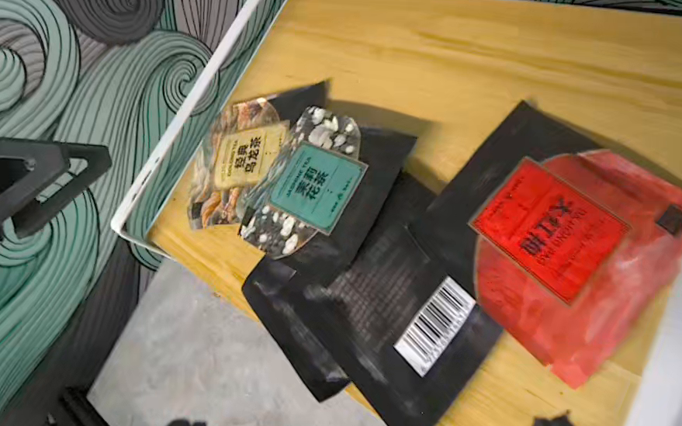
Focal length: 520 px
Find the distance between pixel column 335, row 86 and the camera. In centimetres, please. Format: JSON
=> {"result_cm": 29.8}
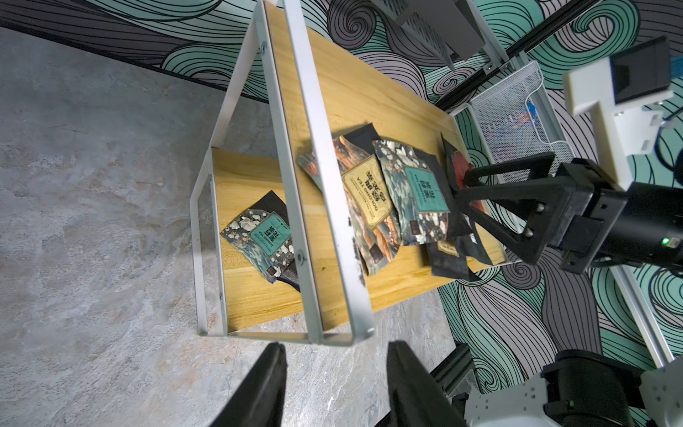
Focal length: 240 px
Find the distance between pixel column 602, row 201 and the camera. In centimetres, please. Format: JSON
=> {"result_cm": 17.3}
